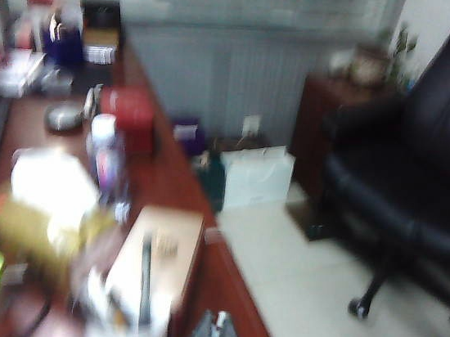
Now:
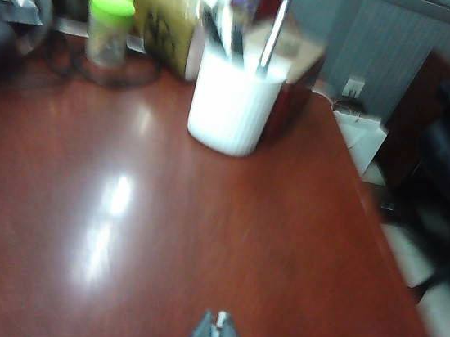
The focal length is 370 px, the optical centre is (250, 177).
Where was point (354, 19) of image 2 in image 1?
[230, 69]
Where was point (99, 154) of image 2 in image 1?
out of view
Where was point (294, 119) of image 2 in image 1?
[195, 292]
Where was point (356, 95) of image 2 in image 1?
[255, 134]
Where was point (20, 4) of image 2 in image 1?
out of view
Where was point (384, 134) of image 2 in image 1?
[293, 160]
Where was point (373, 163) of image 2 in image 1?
[293, 183]
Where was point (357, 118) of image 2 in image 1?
[263, 152]
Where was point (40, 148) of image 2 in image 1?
out of view
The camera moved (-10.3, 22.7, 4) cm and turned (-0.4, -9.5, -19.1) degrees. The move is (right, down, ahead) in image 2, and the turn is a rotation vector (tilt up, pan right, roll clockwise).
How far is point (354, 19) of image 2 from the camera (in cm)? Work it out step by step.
In image 1: (230, 69)
Lens distortion: small
Corrected for the turn = (230, 69) rotated by (0.4, 9.5, 19.1) degrees = (328, 74)
Parallax in y = 74 - 19 = 55 px
Pixels from centre = 74 - 177 = -103 px
Depth = (focal length × move down - pixels from centre × move ahead) / parallax = (370 × 22.7 - (-103) × 4) / 55 = (8399 - (-412)) / 55 = 8811 / 55 = 160.2 cm
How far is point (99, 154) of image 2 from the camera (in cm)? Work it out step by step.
In image 1: out of view, so can't triangulate
Estimated depth ≈ 36.0 cm
